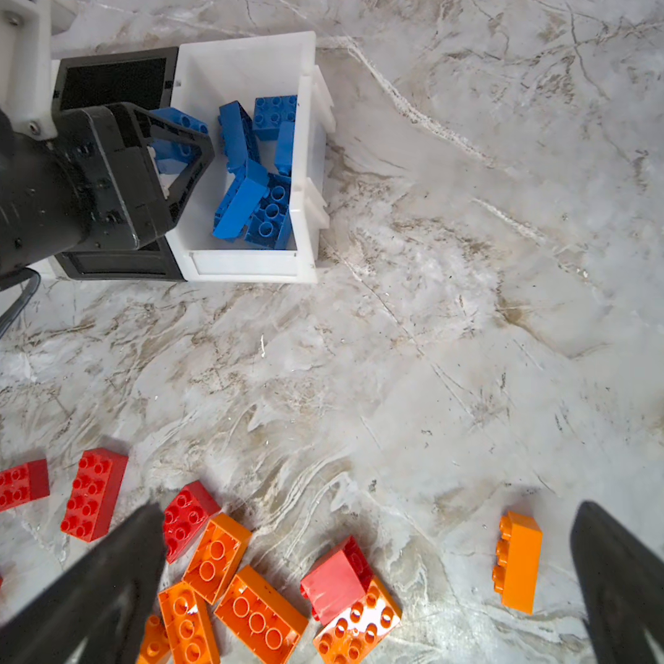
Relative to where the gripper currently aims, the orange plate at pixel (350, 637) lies eleven millimetres to the left and two hundred sixty-three millimetres down.
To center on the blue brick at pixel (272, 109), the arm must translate left.
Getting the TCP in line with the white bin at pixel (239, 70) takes one hundred eight millimetres to the left and eighty-four millimetres up.
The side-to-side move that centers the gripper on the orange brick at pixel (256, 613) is eighty-two millimetres to the left.
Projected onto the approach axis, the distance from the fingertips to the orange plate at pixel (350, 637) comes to one hundred three millimetres.
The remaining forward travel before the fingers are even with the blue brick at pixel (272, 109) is three hundred fifty-six millimetres.
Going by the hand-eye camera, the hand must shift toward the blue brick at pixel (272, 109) up.
